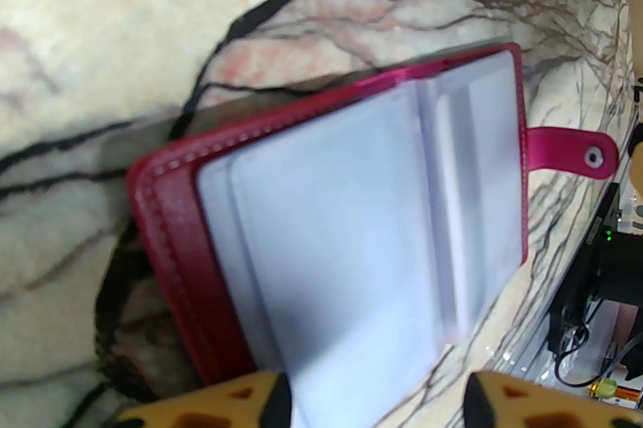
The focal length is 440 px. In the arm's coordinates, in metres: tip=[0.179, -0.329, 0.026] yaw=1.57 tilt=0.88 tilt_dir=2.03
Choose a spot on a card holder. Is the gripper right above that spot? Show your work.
Card holder: pixel (173, 217)
Where the gripper would land: (319, 357)
Error right in the image ~ -0.032 m
Error up in the image ~ 0.040 m
Image right, in the arm's axes = (cos(yaw), sin(yaw)) = (cos(1.57), sin(1.57)) = (0.001, 1.000)
Image up, in the arm's axes = (-sin(yaw), cos(yaw)) = (-1.000, 0.001)
Move = error right * image right + error up * image up = -0.032 * (0.001, 1.000) + 0.040 * (-1.000, 0.001) = (-0.040, -0.032) m
Goal = tip + move = (0.179, -0.329) + (-0.040, -0.032) = (0.139, -0.361) m
Distance to move = sqrt((-0.040)**2 + (-0.032)**2) = 0.051 m
Lined up (within 0.02 m)? 0.051 >= 0.02, so no
